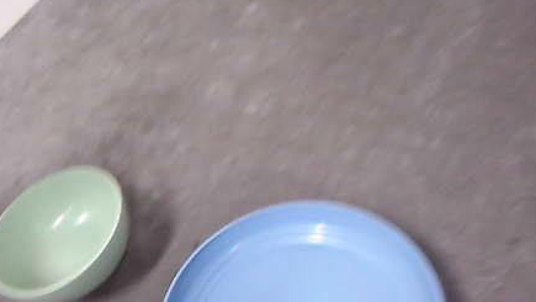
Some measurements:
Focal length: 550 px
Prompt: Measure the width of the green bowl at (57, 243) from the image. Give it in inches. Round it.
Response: That'd be about 5in.

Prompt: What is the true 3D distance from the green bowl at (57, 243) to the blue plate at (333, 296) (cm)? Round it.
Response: roughly 27cm

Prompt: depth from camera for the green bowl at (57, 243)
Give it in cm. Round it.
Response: Maybe 54cm.

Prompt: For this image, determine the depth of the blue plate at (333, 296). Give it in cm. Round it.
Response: About 41cm.

